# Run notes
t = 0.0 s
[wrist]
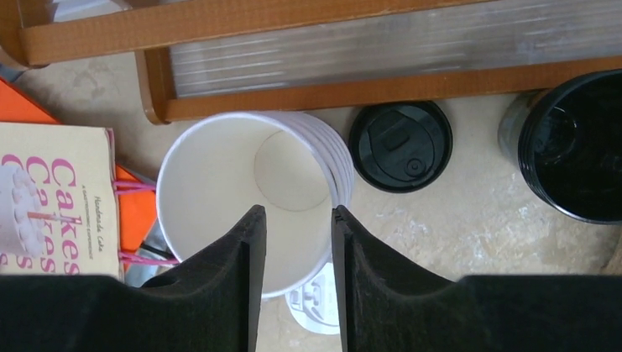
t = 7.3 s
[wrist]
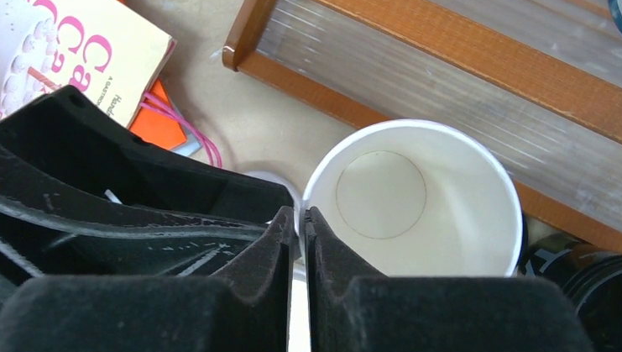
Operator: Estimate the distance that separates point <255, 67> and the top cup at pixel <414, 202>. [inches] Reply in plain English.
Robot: The straight-line distance between point <255, 67> and the top cup at pixel <414, 202> is 7.2 in.
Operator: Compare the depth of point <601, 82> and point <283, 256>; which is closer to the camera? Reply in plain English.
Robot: Depth-wise, of point <601, 82> and point <283, 256>, the nearer is point <283, 256>.
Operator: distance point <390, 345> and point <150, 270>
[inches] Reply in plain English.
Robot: The distance from point <390, 345> to point <150, 270> is 5.3 in.
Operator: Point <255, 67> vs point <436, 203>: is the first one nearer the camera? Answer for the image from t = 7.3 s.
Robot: no
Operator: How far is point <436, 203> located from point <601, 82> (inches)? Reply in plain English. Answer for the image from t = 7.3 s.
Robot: The direct distance between point <436, 203> and point <601, 82> works out to 3.6 in.
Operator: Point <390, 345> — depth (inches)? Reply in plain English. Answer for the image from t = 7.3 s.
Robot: The picture puts point <390, 345> at a depth of 1.2 in.
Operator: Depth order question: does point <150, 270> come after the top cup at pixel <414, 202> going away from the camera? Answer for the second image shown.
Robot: no
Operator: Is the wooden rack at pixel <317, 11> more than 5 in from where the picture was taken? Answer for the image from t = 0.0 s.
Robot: yes
